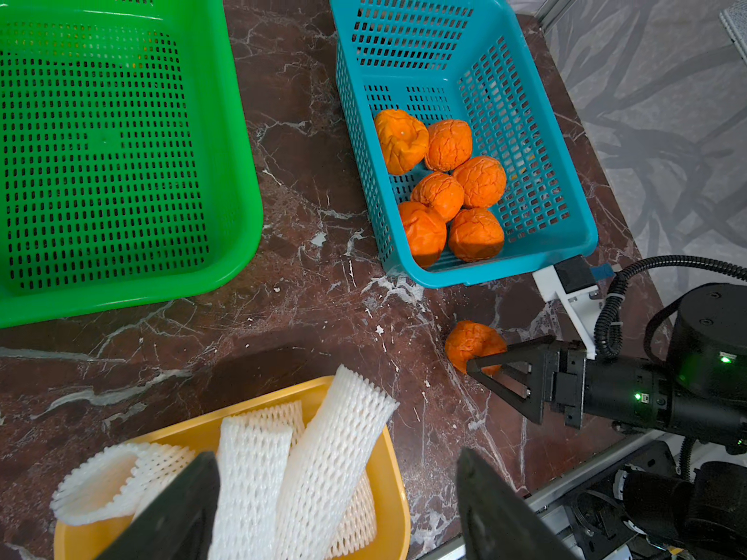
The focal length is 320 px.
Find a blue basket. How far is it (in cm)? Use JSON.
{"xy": [438, 60], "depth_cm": 46.7}
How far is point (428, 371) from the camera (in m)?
0.383
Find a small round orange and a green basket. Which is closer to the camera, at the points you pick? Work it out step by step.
Small round orange: pixel (438, 192), depth: about 37.9 cm
Green basket: pixel (68, 184), depth: about 31.4 cm
Compare the depths: 31.4 < 37.9
Answer: green basket
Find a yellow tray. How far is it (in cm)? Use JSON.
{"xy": [81, 542], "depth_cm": 22.1}
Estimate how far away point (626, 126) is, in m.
0.604
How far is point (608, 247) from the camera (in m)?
0.534
